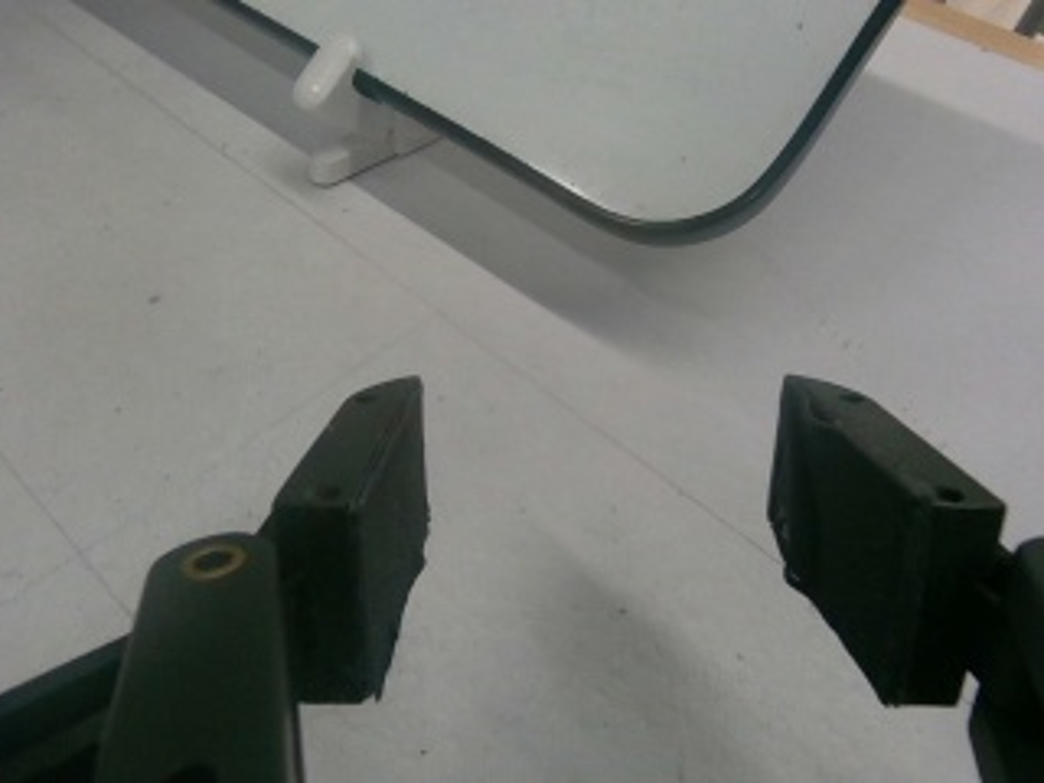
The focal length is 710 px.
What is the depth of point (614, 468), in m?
0.157
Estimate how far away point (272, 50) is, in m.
0.251
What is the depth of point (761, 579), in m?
0.144
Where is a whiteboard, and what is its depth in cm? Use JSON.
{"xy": [650, 102], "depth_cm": 16.3}
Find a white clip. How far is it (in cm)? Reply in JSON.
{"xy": [383, 135], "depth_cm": 20.8}
